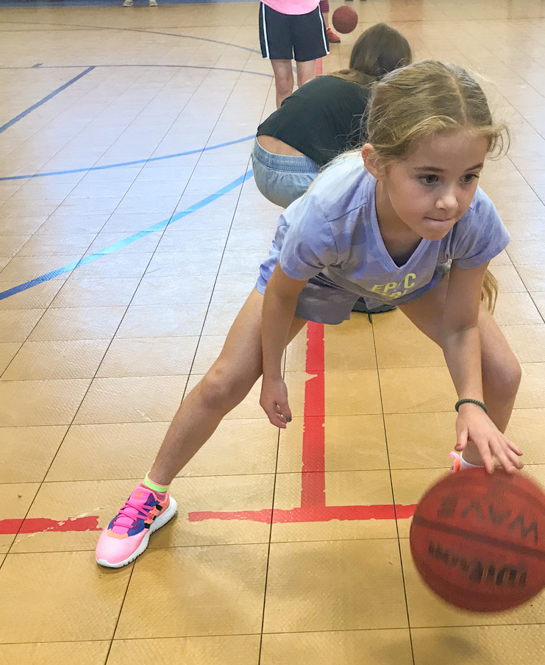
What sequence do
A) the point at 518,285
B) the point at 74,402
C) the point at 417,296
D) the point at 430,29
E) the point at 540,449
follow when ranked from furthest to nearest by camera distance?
the point at 430,29 > the point at 518,285 > the point at 74,402 > the point at 540,449 > the point at 417,296

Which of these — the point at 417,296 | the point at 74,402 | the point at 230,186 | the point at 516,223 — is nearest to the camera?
the point at 417,296

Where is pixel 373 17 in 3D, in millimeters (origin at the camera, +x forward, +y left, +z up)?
(10893, -1577, 4895)

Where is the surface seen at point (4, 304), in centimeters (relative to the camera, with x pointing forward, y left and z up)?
(343, 130, 14)

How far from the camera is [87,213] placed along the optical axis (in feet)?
14.7

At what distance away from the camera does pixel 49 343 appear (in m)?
3.11

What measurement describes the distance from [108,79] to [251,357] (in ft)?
22.8

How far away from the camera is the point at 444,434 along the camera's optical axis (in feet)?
7.91

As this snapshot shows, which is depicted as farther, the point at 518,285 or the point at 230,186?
the point at 230,186

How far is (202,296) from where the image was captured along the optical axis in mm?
3417

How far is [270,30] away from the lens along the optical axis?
5085 mm

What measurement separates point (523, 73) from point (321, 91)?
5.45 metres

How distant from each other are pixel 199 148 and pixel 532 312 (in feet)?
10.8

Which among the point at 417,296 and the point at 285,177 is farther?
the point at 285,177

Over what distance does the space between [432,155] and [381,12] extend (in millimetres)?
11177

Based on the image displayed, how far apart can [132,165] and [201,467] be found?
3473 millimetres

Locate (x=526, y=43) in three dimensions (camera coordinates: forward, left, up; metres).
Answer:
(8.66, -3.15, 3.59)

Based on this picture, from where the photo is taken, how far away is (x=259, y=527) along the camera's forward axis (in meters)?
2.11

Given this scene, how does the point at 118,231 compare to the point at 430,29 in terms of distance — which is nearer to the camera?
the point at 118,231

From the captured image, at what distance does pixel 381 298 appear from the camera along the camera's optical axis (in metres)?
1.88

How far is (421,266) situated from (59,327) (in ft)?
6.68

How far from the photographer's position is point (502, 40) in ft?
28.9

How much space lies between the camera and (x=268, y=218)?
4.21m
